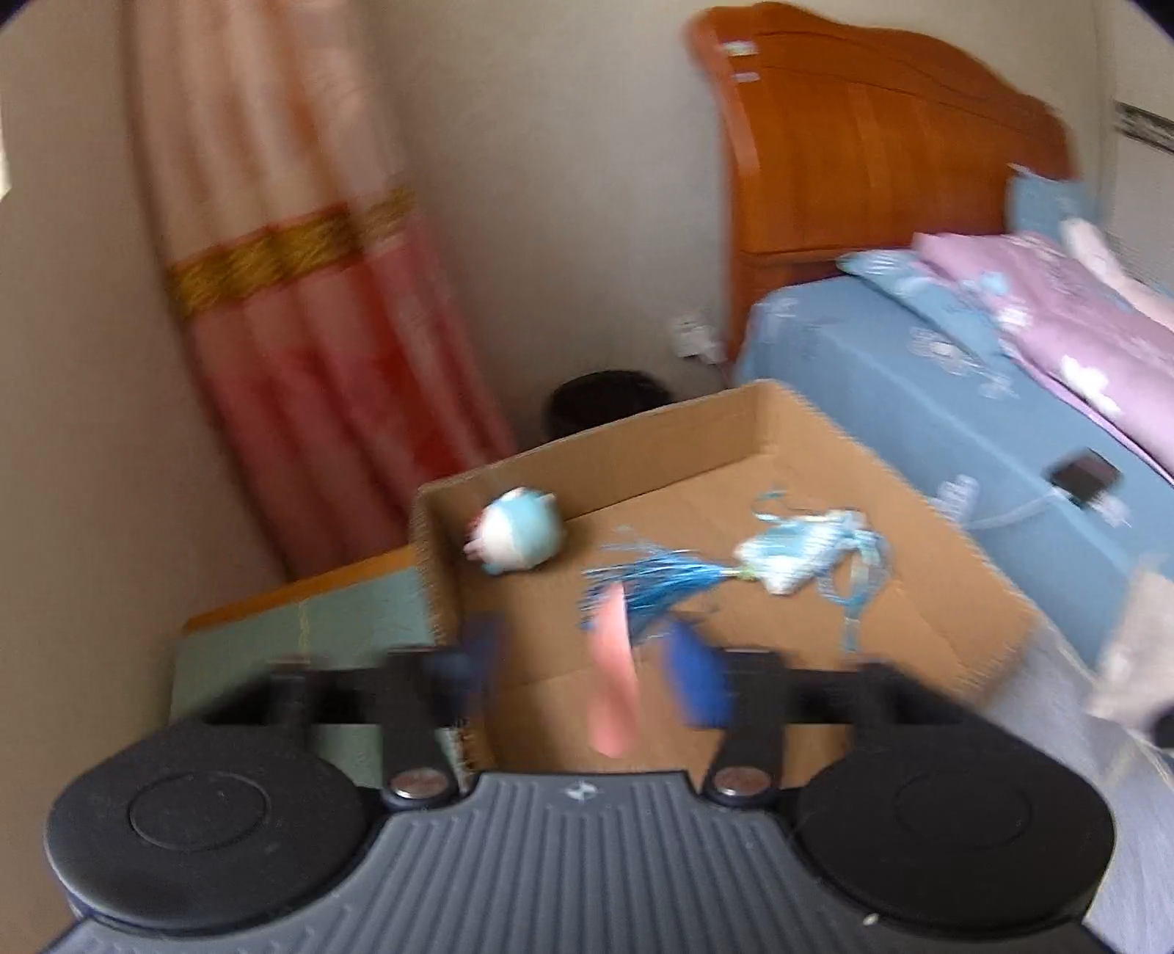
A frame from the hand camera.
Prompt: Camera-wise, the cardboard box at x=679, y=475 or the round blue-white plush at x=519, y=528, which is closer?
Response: The round blue-white plush is nearer the lens.

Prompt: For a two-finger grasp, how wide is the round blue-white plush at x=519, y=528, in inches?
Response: Maybe 2.2 in.

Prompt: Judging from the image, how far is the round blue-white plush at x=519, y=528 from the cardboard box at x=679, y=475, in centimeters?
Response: Best guess: 13.0 cm.

